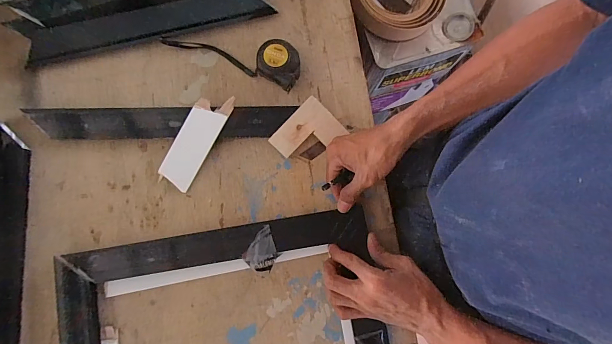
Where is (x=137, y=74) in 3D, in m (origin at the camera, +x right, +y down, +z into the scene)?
(-0.259, -0.150, 0.508)

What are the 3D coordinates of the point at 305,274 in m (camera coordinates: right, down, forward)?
(-0.001, 0.146, 0.468)

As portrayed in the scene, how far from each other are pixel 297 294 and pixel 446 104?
1.037 feet

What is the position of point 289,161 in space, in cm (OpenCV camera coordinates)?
(-2.4, -1.6, 49.1)

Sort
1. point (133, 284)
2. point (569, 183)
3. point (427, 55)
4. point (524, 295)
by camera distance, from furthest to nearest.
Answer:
point (427, 55) > point (133, 284) > point (524, 295) > point (569, 183)

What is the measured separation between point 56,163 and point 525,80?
0.621 m

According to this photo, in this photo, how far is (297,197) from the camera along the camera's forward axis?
0.485 m

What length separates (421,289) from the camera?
38.8 centimetres

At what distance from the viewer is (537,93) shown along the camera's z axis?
29.8 cm

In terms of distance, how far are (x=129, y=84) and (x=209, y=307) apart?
353 millimetres

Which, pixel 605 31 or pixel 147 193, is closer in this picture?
pixel 605 31

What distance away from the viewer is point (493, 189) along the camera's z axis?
0.290m

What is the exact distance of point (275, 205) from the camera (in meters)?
0.482

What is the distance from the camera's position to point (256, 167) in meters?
0.489

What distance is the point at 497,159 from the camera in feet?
0.984

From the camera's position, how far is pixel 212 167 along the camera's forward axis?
488mm

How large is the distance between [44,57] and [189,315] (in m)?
0.437

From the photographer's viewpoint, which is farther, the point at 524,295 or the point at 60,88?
the point at 60,88

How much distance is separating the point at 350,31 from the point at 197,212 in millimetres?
364

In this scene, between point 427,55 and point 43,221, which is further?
point 427,55

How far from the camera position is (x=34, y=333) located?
17.62 inches

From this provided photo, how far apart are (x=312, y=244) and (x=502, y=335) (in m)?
0.238

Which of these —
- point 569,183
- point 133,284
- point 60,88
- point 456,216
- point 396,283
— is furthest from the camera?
point 60,88
